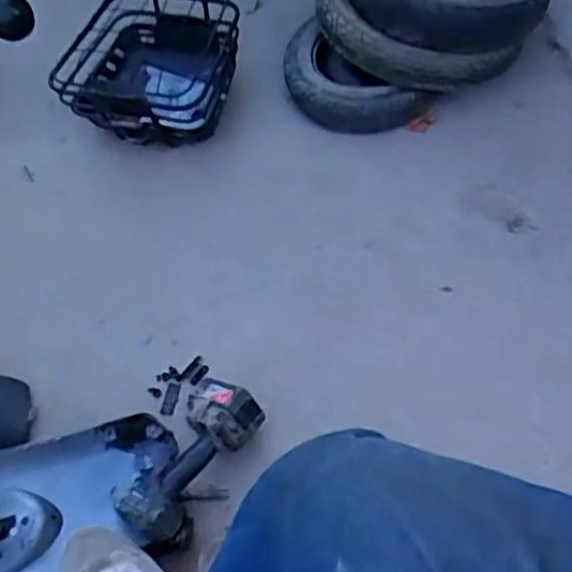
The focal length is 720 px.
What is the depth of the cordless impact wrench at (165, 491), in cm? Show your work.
Opposite edges: (243, 388), (137, 535)
Actual span across the view ≈ 26.1 cm
Span in the image = √((243 - 137)² + (535 - 388)²) = 181 px
Depth = focal length × actual span / span in the image = 720 × 26.1 / 181 = 103.8 cm
